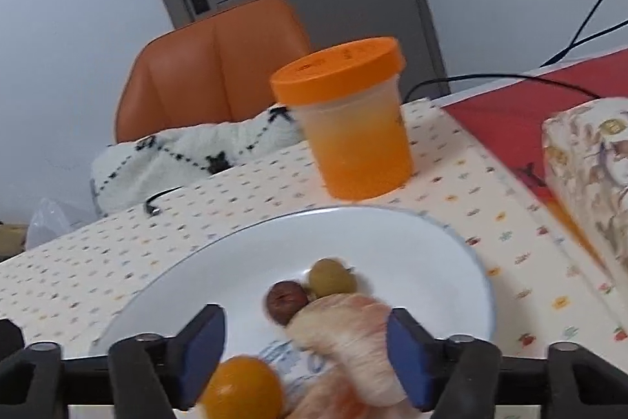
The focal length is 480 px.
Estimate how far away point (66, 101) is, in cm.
163.3
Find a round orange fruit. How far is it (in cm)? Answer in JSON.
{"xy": [242, 398], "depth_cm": 18.8}
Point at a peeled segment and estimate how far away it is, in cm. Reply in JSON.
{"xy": [355, 336], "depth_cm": 20.4}
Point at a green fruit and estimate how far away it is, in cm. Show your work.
Position in the image: (330, 278)
Opposite edges: (306, 281), (353, 273)
Span in the image = √((353 − 306)² + (281 − 273)²) = 48 px
True span ≈ 2.6 cm
Distance from the camera = focal length × true span ÷ span in the image = 480 × 2.6 ÷ 48 = 26.0 cm
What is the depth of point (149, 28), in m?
1.582
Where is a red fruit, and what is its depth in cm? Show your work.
Position in the image: (285, 301)
Opposite edges: (268, 316), (301, 283)
Span in the image = √((301 − 268)² + (316 − 283)²) = 47 px
True span ≈ 2.5 cm
Distance from the camera = focal length × true span ÷ span in the image = 480 × 2.5 ÷ 47 = 25.5 cm
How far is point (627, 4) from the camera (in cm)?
67.3
